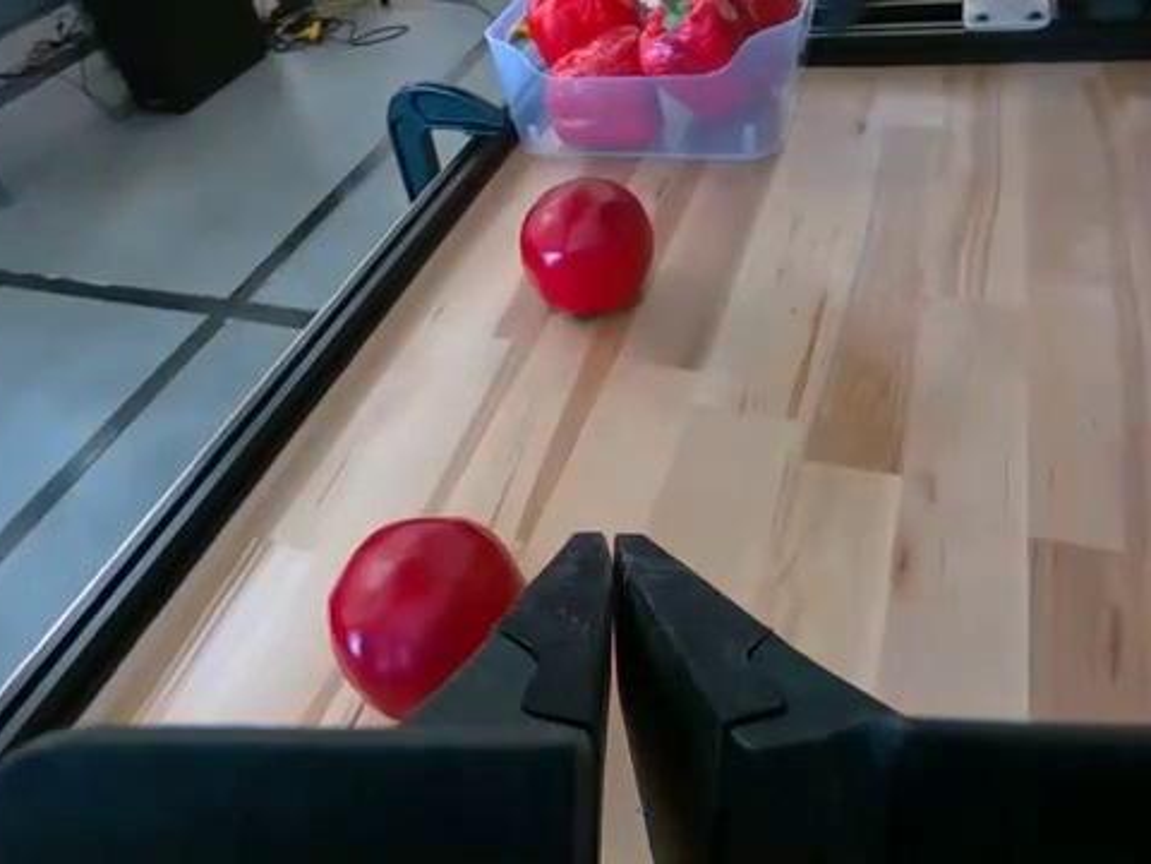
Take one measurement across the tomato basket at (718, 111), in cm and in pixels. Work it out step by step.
Actual span ≈ 18.4 cm
Opposite edges: (499, 80), (794, 80)
Apparent span = 794 - 499 = 295 px
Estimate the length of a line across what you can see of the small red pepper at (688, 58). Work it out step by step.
Actual span ≈ 5.3 cm
Opposite edges: (641, 58), (732, 58)
Apparent span = 732 - 641 = 91 px
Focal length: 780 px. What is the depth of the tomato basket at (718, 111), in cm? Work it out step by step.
Distance from the camera = focal length · actual span / apparent span = 780 · 18.4 / 295 = 48.7 cm
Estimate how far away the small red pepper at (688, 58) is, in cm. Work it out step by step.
Distance from the camera = focal length · actual span / apparent span = 780 · 5.3 / 91 = 45.4 cm
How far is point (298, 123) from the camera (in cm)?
284.2
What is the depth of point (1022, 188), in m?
0.417
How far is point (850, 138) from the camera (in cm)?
48.3
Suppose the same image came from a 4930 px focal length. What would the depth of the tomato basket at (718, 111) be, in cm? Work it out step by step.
Distance from the camera = focal length · actual span / apparent span = 4930 · 18.4 / 295 = 307.5 cm
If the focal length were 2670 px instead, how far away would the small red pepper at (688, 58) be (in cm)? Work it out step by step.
Distance from the camera = focal length · actual span / apparent span = 2670 · 5.3 / 91 = 155.5 cm
